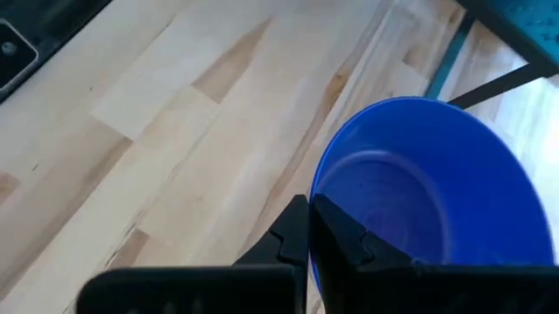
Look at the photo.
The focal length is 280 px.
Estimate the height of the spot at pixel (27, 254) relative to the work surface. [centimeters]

0 centimetres.

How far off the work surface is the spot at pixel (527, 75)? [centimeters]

12 centimetres.

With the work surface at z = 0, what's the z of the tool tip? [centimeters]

15 centimetres.

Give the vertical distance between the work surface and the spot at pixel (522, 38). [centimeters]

13 centimetres.

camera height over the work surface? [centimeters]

25 centimetres.

